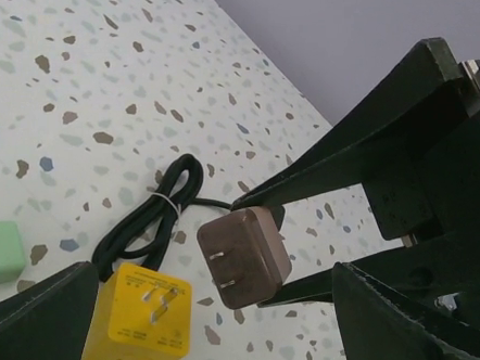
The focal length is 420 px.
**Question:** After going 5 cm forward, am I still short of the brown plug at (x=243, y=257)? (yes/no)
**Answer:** No.

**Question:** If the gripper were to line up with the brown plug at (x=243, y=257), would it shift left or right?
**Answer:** To center on the brown plug at (x=243, y=257), the arm must translate right.

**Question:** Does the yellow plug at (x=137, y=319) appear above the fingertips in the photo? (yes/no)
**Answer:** No.

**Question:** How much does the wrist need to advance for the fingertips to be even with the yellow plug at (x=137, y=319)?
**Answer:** The approach-axis offset between the TCP and the yellow plug at (x=137, y=319) is 5.1 cm.

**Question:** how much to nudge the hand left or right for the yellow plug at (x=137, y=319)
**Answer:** The arm's lateral step to align the jaws with the yellow plug at (x=137, y=319) is 5.9 cm to the left.

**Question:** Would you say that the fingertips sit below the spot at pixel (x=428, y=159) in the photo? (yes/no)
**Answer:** Yes.

